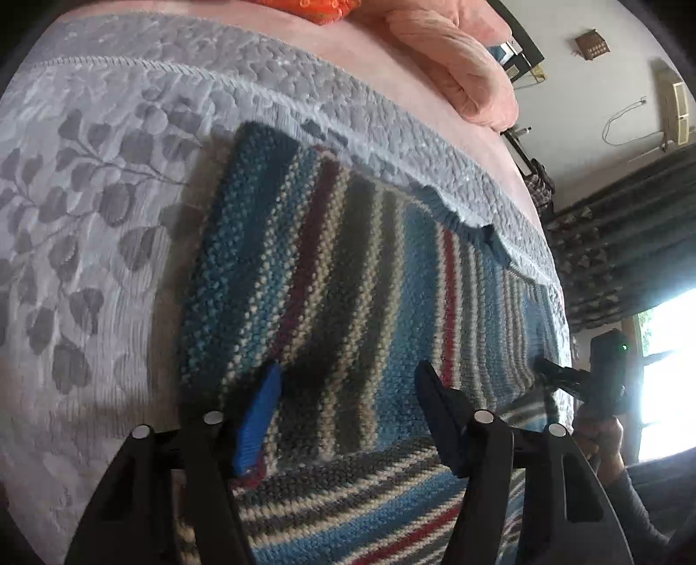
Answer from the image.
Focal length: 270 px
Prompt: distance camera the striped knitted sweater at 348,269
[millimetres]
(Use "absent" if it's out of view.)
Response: 137 millimetres

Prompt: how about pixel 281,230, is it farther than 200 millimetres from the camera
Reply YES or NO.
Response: NO

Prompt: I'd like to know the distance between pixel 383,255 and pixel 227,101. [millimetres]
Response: 164 millimetres

